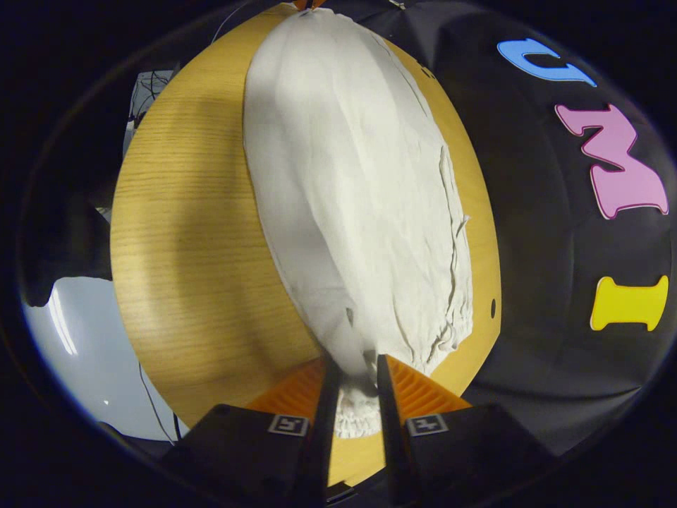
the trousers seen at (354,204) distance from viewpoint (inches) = 6
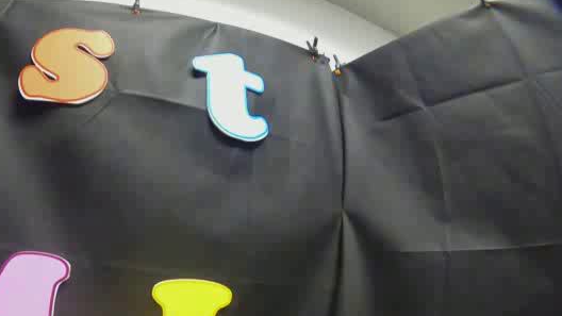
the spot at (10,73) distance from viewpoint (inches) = 22
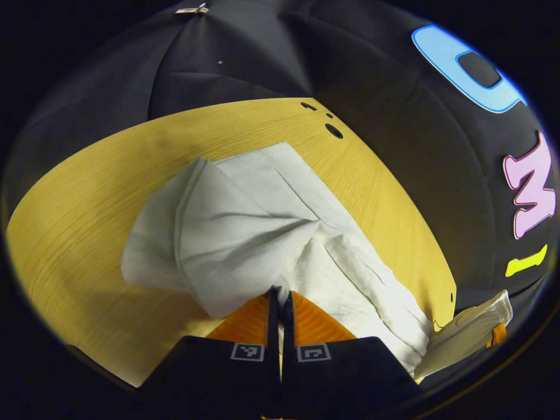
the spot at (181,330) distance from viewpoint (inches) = 4
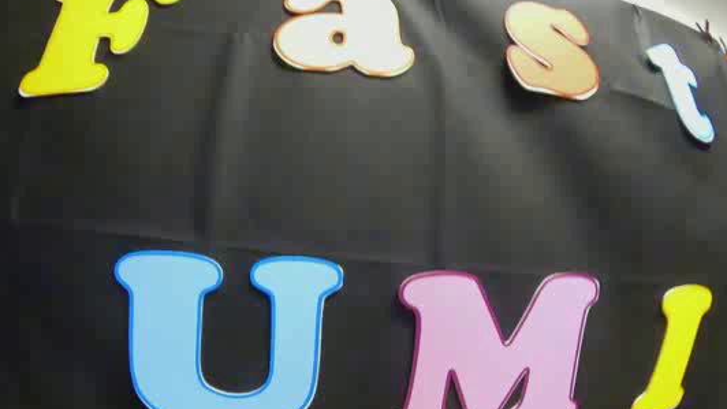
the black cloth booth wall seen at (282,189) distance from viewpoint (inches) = 26
